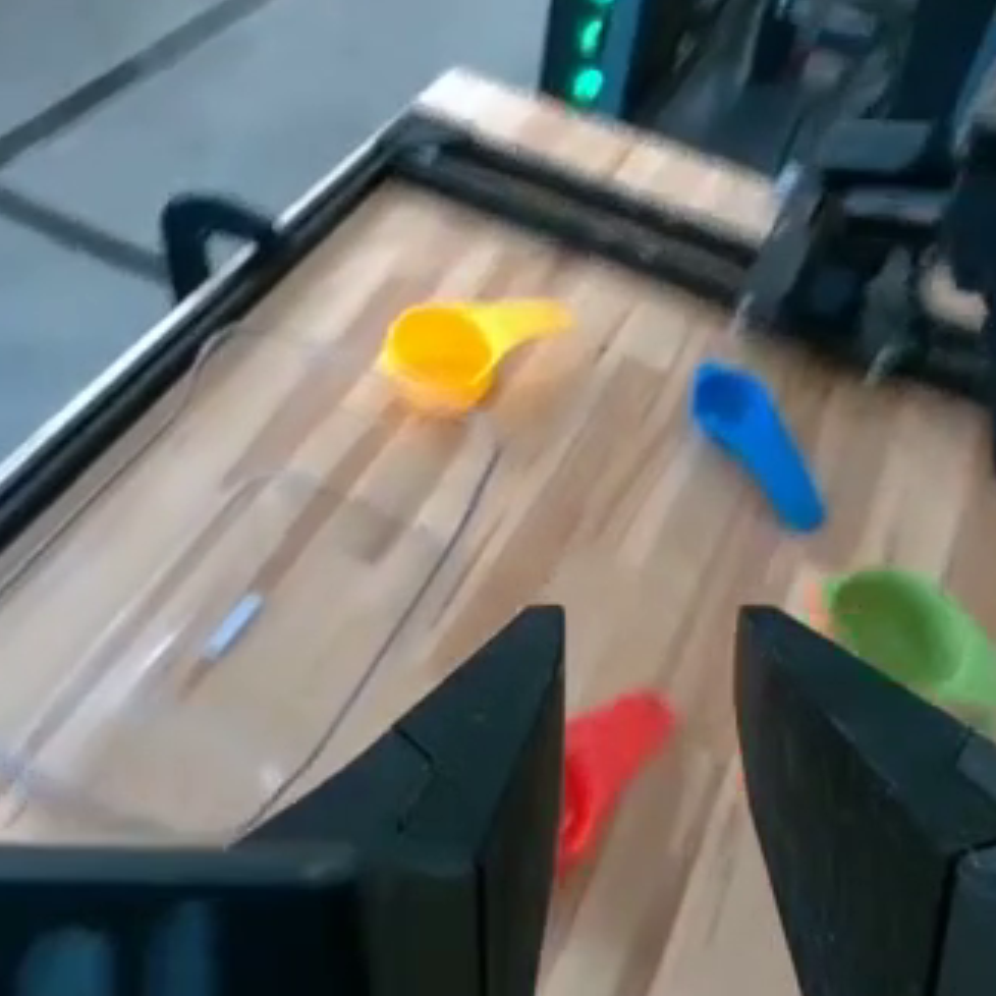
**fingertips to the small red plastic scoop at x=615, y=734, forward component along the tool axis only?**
0.337 m

